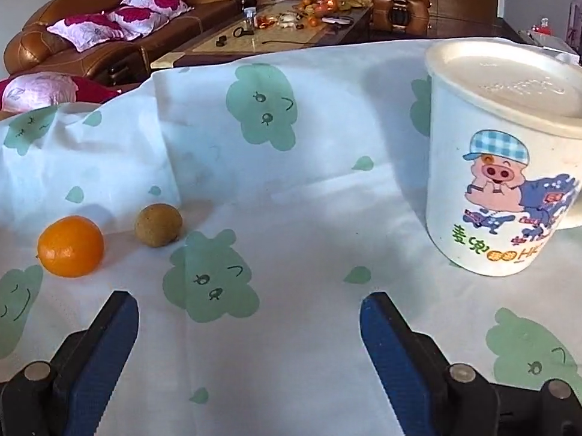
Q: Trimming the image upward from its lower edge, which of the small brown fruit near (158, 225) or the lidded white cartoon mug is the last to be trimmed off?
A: the lidded white cartoon mug
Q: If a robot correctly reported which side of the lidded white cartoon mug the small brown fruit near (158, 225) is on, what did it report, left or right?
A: left
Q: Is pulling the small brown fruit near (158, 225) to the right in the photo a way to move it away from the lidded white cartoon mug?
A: no
